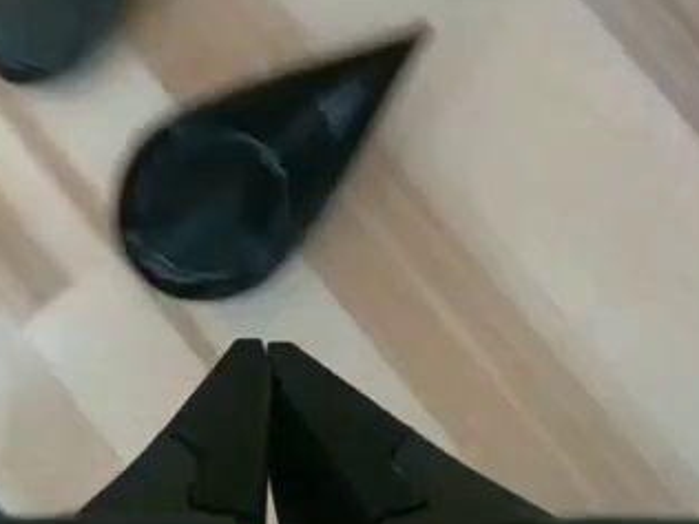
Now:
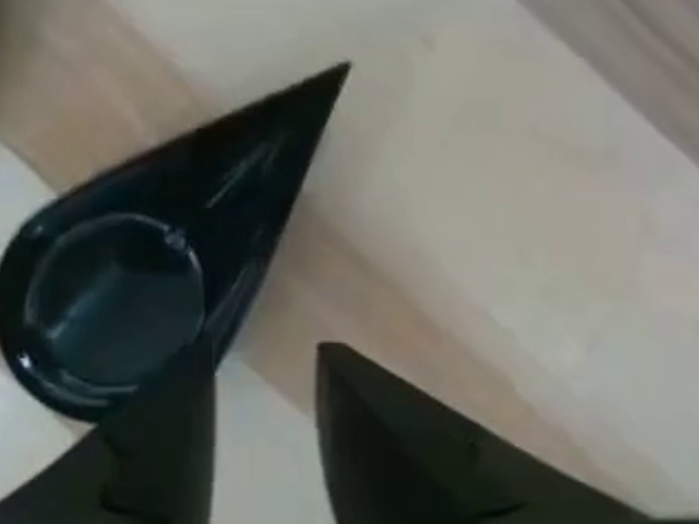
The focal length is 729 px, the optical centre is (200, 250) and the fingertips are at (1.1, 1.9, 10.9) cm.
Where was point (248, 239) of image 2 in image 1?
[324, 165]
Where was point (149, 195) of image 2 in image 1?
[252, 123]
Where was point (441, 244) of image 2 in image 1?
[486, 189]
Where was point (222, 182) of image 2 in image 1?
[311, 118]
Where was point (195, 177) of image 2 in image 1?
[291, 112]
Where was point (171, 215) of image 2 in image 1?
[269, 140]
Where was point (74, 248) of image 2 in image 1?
[189, 157]
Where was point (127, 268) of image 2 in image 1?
[227, 178]
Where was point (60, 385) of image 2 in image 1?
[156, 264]
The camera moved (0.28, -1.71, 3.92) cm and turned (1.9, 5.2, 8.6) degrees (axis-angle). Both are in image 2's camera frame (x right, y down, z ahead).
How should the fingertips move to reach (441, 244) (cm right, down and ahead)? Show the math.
In image 1: (486, 189)
Lens distortion: small
With the camera's turn undone = (486, 189) rotated by (-1.9, -5.2, -8.6) degrees = (402, 179)
Disparity in y = 179 − 244 = -65 px
Pixels from centre = 179 − 250 = -71 px
Depth = (focal length × move down − pixels from centre × move ahead) / disparity = (729 × (-1.71) − (-71) × 3.92) / (-65) = (-1246.59 − (-278.32)) / (-65) = -968.27 / (-65) = 14.9 cm
Right of the camera = (x − centre x) × depth / focal length = (441 − 200) × 14.9 / 729 = 4.9 cm
Down from the camera = (y − centre y) × depth / focal length = (244 − 250) × 14.9 / 729 = -0.1 cm
From the fingertips = (right, down, depth) − fingertips = (4.9, -0.1, 14.9) − (1.1, 1.9, 10.9) = (3.8, -2.0, 4.0) cm
Would the fingertips close on that exact spot? no
